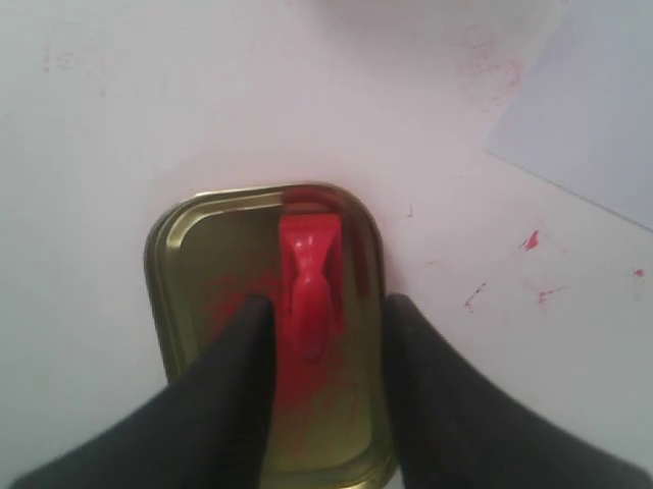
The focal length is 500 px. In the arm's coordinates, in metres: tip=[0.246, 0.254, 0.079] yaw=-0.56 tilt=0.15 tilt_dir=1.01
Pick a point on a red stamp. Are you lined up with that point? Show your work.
Red stamp: at (306, 274)
Going straight down, the gripper lands at: (321, 303)
Gap right in the picture ≈ -0.004 m
Gap up in the picture ≈ 0.009 m
Picture right, in the arm's axes = (cos(yaw), sin(yaw)) = (cos(-0.56), sin(-0.56)) = (0.847, -0.531)
Picture up, in the arm's axes = (-sin(yaw), cos(yaw)) = (0.531, 0.847)
Move = gap right × picture right + gap up × picture up = -0.004 × (0.847, -0.531) + 0.009 × (0.531, 0.847) = (0.001, 0.010) m
New position = tip + move = (0.246, 0.254) + (0.001, 0.010) = (0.247, 0.264) m
Length of the move = √(0.001² + 0.010²) = 0.010 m
Lined up (within 0.02 m)? 0.010 < 0.02, so yes
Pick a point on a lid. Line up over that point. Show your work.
Lid: at (162, 266)
Going straight down, the gripper lands at: (321, 303)
Gap right in the picture ≈ -0.059 m
Gap up in the picture ≈ 0.001 m
Picture right, in the arm's axes = (cos(yaw), sin(yaw)) = (cos(-0.56), sin(-0.56)) = (0.847, -0.531)
Picture up, in the arm's axes = (-sin(yaw), cos(yaw)) = (0.531, 0.847)
Move = gap right × picture right + gap up × picture up = -0.059 × (0.847, -0.531) + 0.001 × (0.531, 0.847) = (-0.049, 0.032) m
New position = tip + move = (0.246, 0.254) + (-0.049, 0.032) = (0.197, 0.286) m
Length of the move = √((-0.049)² + 0.032²) = 0.059 m
Lined up before the move (within 0.02 m)? 0.059 ≥ 0.02, so no
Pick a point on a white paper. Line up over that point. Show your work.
White paper: at (603, 122)
Going straight down, the gripper lands at: (321, 303)
Gap right in the picture ≈ 0.103 m
Gap up in the picture ≈ 0.056 m
Picture right, in the arm's axes = (cos(yaw), sin(yaw)) = (cos(-0.56), sin(-0.56)) = (0.847, -0.531)
Picture up, in the arm's axes = (-sin(yaw), cos(yaw)) = (0.531, 0.847)
Move = gap right × picture right + gap up × picture up = 0.103 × (0.847, -0.531) + 0.056 × (0.531, 0.847) = (0.117, -0.007) m
New position = tip + move = (0.246, 0.254) + (0.117, -0.007) = (0.363, 0.247) m
Length of the move = √(0.117² + (-0.007)²) = 0.117 m
Lined up before the move (within 0.02 m)? 0.117 ≥ 0.02, so no
